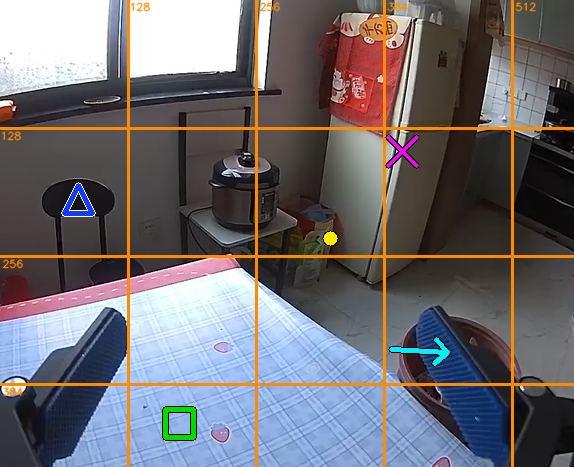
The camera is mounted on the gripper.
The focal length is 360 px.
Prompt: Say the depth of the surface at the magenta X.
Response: roughly 1.55 metres

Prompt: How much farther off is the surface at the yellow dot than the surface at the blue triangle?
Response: roughly 0.98 metres

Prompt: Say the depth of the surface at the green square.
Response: roughly 0.43 metres

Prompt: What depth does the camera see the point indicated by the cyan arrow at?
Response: roughly 0.10 metres

